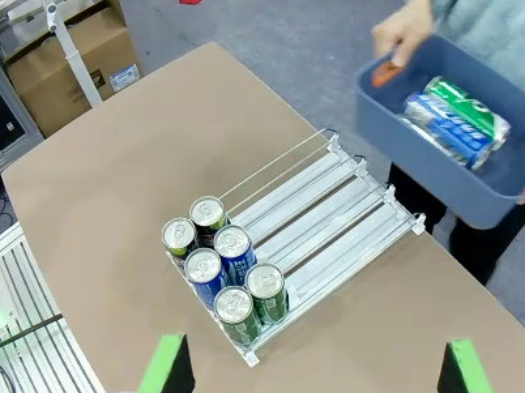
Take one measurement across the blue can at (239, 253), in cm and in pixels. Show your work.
Real size ≈ 4.5 cm
Edge pixels: (222, 260), (252, 248)
Size in pixels = √((252 − 222)² + (260 − 248)²) = 32 px
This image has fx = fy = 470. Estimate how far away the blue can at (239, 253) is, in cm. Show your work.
Depth = focal length × real size ÷ size in pixels = 470 × 4.5 ÷ 32 = 66.1 cm
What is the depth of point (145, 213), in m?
0.840
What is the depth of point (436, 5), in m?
0.723
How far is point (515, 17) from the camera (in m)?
0.619
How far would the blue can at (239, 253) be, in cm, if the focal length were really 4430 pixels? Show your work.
Depth = focal length × real size ÷ size in pixels = 4430 × 4.5 ÷ 32 = 623.0 cm
